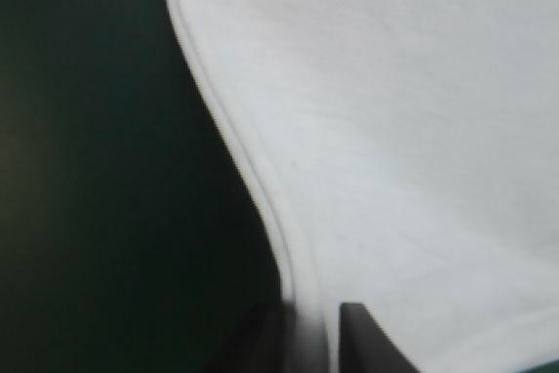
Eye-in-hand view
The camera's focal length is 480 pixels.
[request] Relative to the gripper's current aim, how far over and up or down is the white cloth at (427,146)? Use a full sentence.
[reply] In the wrist camera view, aligning the jaws with the white cloth takes a move of 1.7 inches to the right and 1.3 inches up.
[request] find the forward offset of the white cloth from the fingertips along the approach axis
Use a full sentence.
[reply] In the pointing direction, the distance still to close between the jaws and the white cloth is 2.7 inches.
